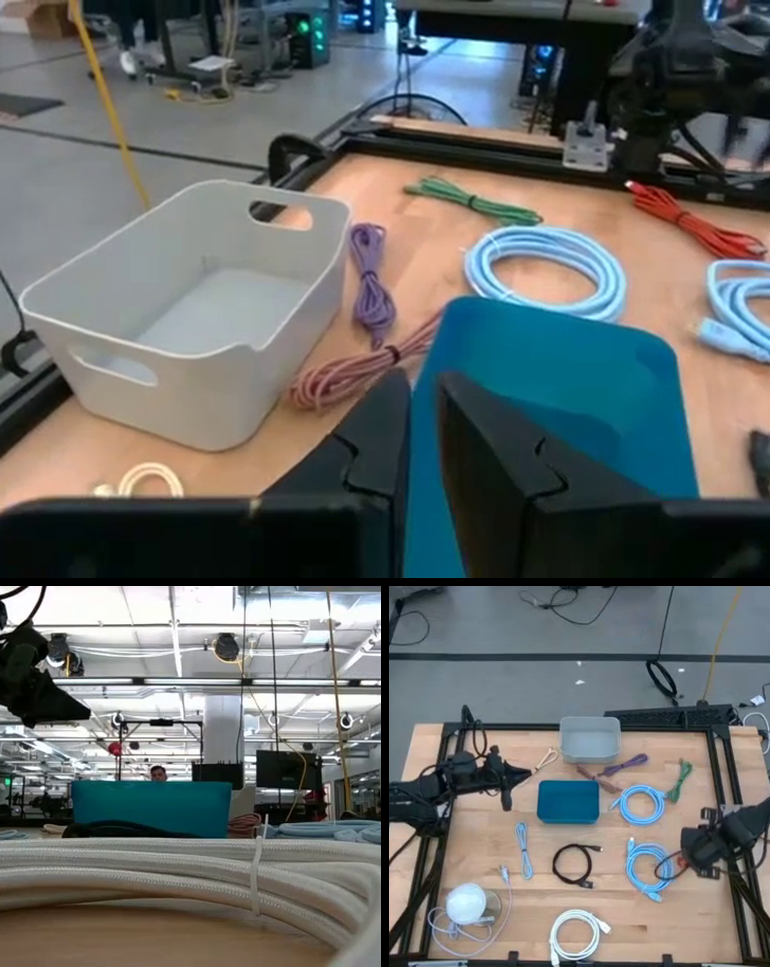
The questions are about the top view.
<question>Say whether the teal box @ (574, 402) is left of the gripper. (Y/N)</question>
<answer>N.</answer>
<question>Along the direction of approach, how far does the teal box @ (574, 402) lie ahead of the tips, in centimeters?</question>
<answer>19.0 cm from the fingertips.</answer>
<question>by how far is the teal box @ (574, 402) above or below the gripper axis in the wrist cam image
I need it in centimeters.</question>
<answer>Just 12.1 cm down.</answer>
